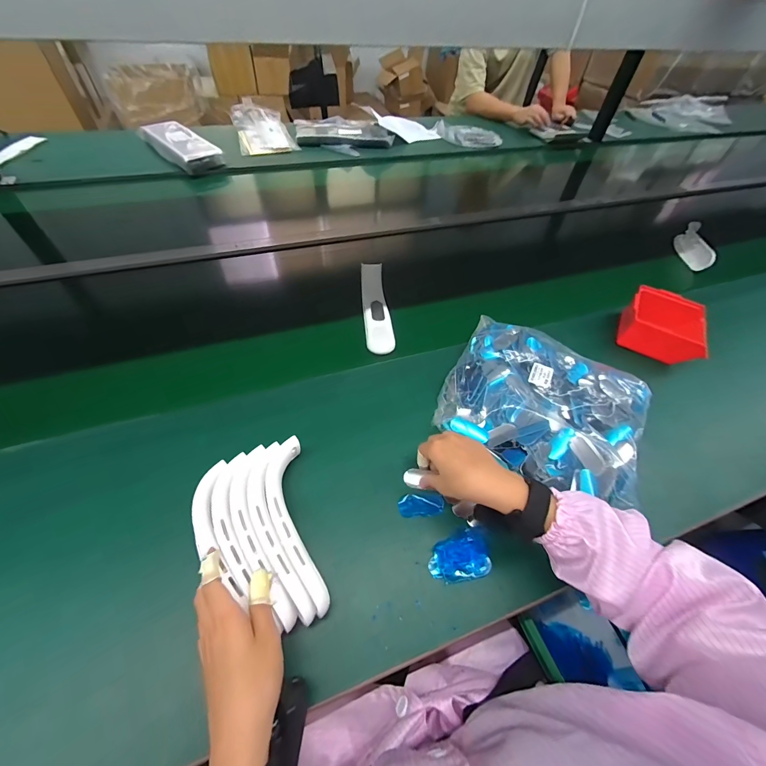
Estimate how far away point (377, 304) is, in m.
0.616
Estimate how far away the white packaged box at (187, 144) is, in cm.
101.8
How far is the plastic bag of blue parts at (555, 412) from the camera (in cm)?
51.9
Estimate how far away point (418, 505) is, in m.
0.440
